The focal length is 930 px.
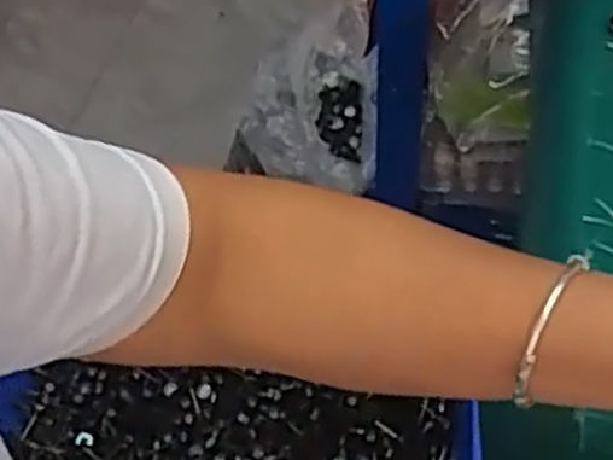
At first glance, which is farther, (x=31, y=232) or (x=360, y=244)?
(x=360, y=244)

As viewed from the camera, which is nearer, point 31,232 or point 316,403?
point 31,232

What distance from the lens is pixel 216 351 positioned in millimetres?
386

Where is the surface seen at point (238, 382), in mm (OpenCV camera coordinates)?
(-81, 184, 1153)

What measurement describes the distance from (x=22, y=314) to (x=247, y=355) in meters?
0.11

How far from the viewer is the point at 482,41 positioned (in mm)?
917

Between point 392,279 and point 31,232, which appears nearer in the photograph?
point 31,232

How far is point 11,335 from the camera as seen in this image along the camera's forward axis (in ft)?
1.01

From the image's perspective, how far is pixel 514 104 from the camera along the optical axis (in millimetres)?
953

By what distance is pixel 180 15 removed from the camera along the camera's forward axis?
1999 millimetres

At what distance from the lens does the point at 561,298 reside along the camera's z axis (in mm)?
348

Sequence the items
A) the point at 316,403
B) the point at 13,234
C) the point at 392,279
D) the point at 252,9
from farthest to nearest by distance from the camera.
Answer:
the point at 252,9 → the point at 316,403 → the point at 392,279 → the point at 13,234

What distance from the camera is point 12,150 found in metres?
0.31

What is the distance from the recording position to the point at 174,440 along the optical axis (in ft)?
3.73

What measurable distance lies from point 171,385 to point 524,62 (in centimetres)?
59.3

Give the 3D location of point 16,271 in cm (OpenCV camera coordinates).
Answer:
(-9.1, 1.3, 30.3)

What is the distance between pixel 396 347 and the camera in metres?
0.36

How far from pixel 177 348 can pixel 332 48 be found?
1.10m

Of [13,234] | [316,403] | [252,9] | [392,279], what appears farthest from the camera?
[252,9]

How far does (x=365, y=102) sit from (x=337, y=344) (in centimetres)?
100.7

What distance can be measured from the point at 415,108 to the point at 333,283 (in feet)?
2.25

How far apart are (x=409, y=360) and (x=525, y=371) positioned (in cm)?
4.6

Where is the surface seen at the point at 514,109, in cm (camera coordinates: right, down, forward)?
(22.0, -12.7, 96.0)
